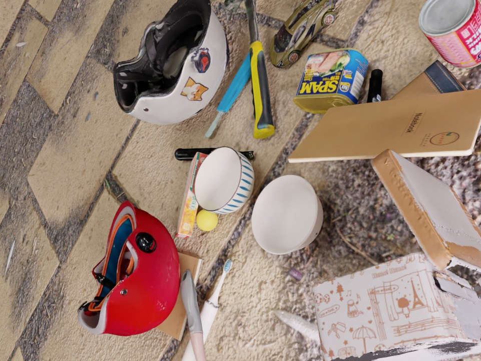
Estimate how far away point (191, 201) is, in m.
0.857
